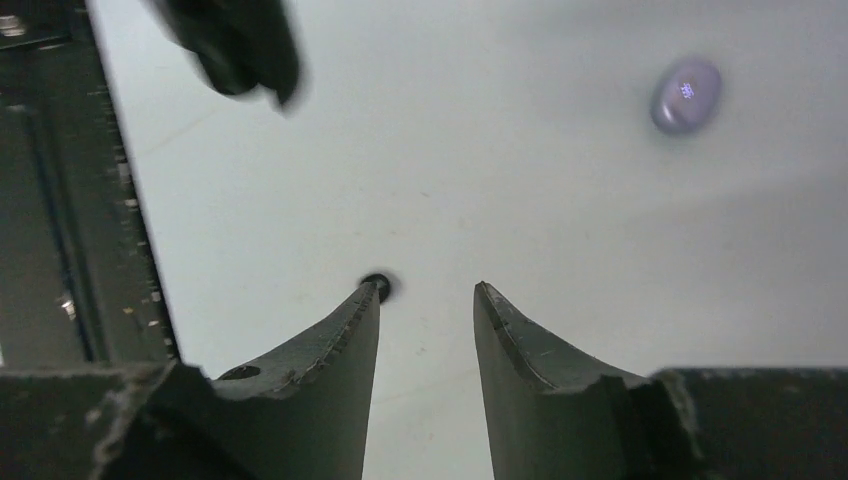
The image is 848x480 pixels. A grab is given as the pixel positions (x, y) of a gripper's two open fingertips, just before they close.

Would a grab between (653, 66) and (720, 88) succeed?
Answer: Yes

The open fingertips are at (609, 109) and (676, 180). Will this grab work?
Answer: No

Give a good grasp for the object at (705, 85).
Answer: [[648, 78], [711, 123]]

